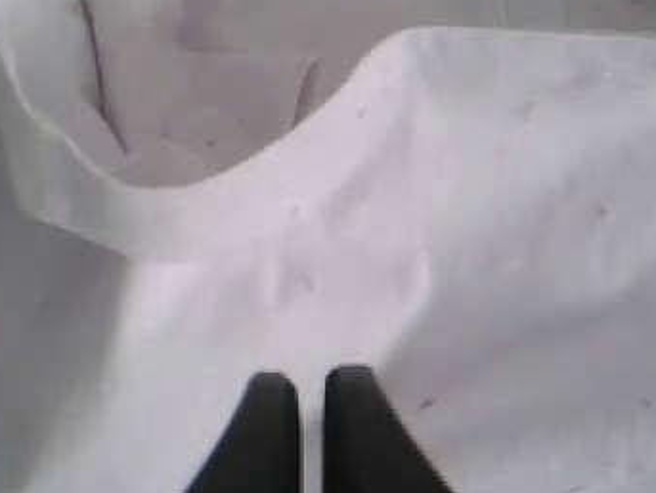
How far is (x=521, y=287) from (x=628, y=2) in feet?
0.299

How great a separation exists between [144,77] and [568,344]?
156 millimetres

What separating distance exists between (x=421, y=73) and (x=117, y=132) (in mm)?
101

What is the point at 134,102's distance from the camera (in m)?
0.303

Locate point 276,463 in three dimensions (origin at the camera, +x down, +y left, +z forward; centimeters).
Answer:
(2.1, 0.5, 9.3)

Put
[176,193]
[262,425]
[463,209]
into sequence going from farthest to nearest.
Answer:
[463,209] > [176,193] > [262,425]

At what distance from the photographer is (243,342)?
0.248 m

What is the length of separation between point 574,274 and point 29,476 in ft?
0.511

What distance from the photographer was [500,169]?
0.276m

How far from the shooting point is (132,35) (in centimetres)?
30.4

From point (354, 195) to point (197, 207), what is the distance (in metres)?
0.057

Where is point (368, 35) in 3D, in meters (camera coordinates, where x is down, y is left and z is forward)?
(-0.066, -0.013, 0.292)

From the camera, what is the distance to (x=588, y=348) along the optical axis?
0.865 ft

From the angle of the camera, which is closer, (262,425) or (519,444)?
(262,425)

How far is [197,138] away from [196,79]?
0.020m

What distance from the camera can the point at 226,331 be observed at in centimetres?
24.6

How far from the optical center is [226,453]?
0.312 ft

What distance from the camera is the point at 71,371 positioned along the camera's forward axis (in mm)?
251

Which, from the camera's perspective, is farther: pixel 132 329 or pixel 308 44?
pixel 308 44

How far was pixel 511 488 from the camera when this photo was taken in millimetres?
263

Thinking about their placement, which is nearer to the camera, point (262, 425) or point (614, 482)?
point (262, 425)

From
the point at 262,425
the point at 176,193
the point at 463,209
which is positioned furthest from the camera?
the point at 463,209

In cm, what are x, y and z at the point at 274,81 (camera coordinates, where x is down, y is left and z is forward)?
(-5.2, 1.7, 29.5)
